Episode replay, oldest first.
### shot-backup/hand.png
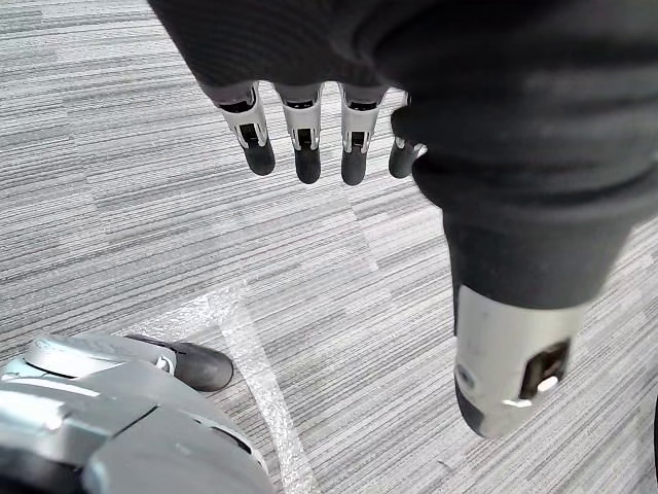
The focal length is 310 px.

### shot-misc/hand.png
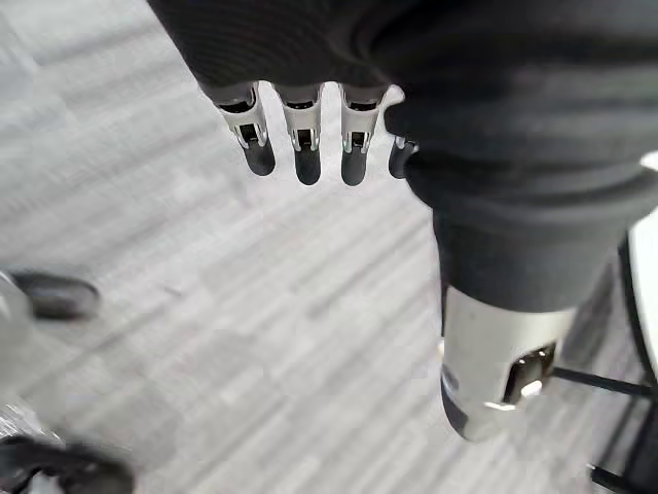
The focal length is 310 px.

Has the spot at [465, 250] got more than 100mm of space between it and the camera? No
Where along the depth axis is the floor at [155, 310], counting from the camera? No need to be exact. 502mm
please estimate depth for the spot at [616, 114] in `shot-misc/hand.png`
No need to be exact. 45mm
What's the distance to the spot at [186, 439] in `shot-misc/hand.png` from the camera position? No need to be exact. 521mm
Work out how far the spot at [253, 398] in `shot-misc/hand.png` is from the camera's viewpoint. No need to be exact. 571mm
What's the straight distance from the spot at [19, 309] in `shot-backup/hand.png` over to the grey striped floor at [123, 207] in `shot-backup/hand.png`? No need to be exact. 210mm
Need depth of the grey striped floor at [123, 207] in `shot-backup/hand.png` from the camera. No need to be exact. 539mm
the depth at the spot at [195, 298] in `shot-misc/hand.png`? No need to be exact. 529mm
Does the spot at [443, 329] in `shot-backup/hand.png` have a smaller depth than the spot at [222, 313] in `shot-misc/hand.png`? No
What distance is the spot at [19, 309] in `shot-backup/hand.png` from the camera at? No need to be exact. 462mm
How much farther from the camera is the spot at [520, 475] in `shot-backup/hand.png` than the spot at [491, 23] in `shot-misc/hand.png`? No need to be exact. 591mm
